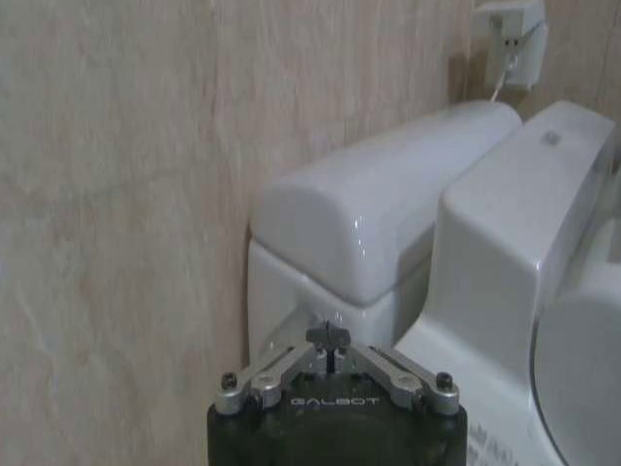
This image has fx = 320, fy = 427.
> Tell me: the point at (97, 56) or the point at (331, 75), which is nearer the camera?
the point at (97, 56)
> So which is further, the point at (484, 96) or the point at (387, 328)?
the point at (484, 96)
> Find the depth of the point at (129, 116). No need to be exact. Say it as you would aloud.
ten inches
> Quick one: depth of the point at (341, 317)? No need to be exact. Say it as you would aloud.
ten inches
> Measure the straight-line distance from the point at (331, 75) to the point at (128, 228). No need to be exact. Say it as you would aloud.
eleven inches
> Say how far the point at (97, 56) is from the point at (387, 328). No need to be exact. Say it as you would aloud.
eleven inches
